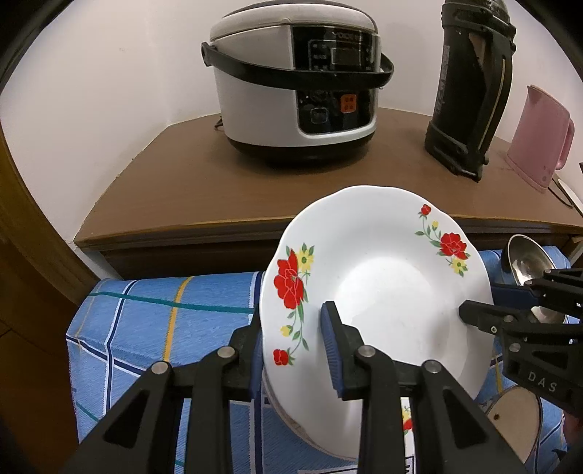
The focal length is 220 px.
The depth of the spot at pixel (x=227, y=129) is 22.8 centimeters.
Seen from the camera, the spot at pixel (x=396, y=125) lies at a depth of 34.2 centimeters.
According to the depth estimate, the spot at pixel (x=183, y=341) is 16.0 centimeters from the camera.
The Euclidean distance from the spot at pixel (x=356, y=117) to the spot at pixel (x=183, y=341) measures 26.4 centimeters.
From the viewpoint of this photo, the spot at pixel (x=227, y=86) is 17.3 centimeters away.
